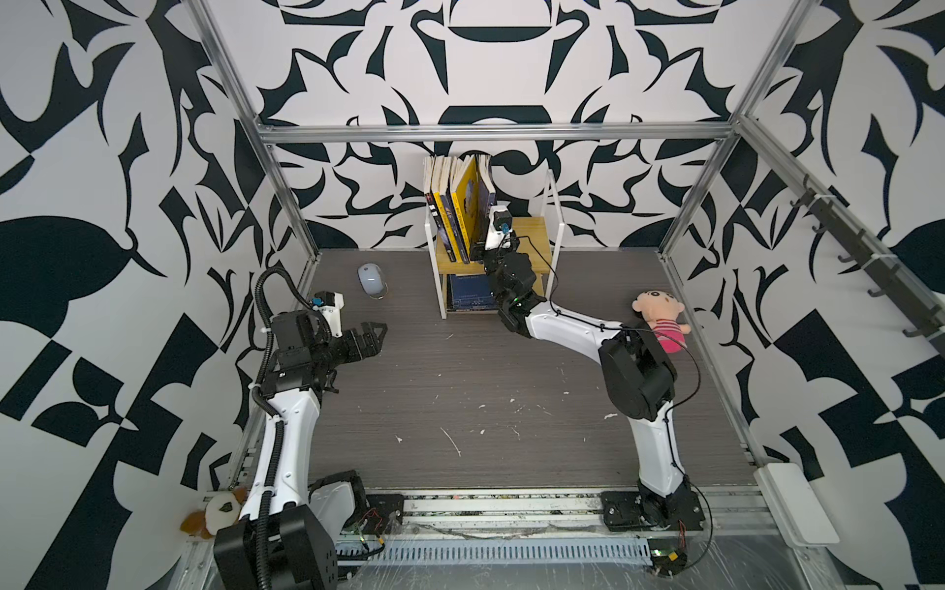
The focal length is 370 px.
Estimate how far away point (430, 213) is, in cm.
80.7
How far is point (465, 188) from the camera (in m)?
0.835
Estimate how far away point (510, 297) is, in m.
0.704
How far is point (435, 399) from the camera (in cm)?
91.6
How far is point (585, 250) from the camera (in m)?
1.253
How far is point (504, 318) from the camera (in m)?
0.733
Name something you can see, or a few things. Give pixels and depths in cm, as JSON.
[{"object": "black barcode book on shelf", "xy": [432, 200], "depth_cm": 78.3}]
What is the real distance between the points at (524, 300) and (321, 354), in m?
0.393
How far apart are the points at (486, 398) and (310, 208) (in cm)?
78.2
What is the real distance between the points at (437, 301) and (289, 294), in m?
0.398
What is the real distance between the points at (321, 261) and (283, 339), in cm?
67.2
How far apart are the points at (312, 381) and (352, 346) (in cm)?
15.2
